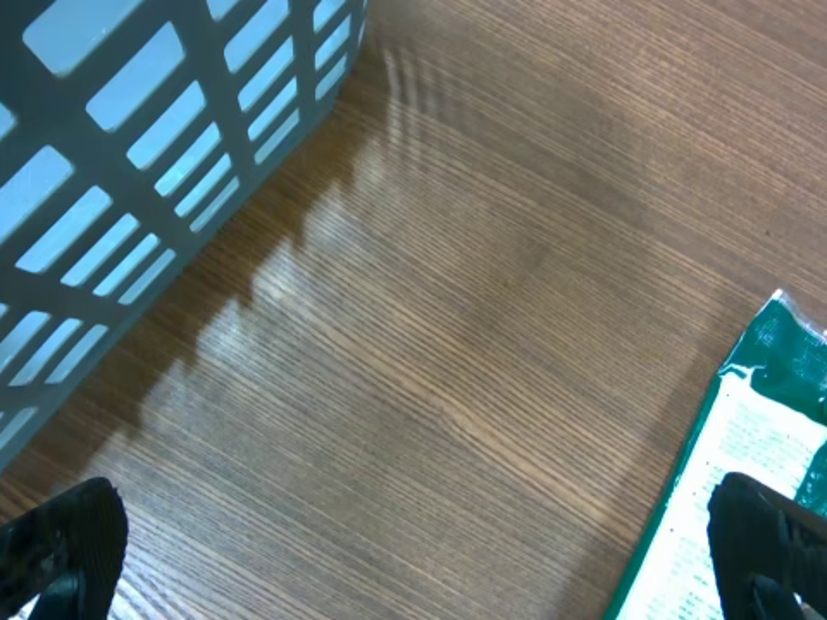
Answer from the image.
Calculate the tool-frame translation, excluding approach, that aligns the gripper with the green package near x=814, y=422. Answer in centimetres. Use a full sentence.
Aligning the claw with the green package near x=814, y=422 in the gripper's frame takes 18.3 centimetres to the right and 8.7 centimetres down.

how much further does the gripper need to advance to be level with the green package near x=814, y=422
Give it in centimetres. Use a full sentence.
The green package near x=814, y=422 lies ahead of the gripper tips, along the gripper axis, by 13.7 centimetres.

